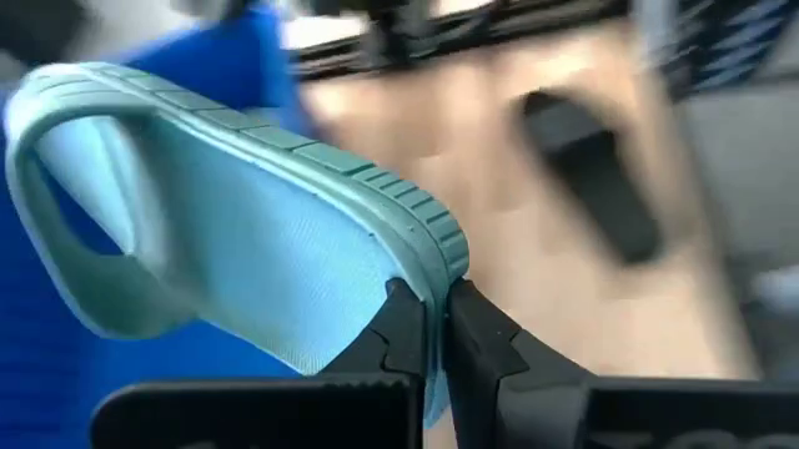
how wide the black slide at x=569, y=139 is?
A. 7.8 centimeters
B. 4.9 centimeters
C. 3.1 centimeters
A
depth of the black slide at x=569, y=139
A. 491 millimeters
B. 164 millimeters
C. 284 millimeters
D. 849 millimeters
A
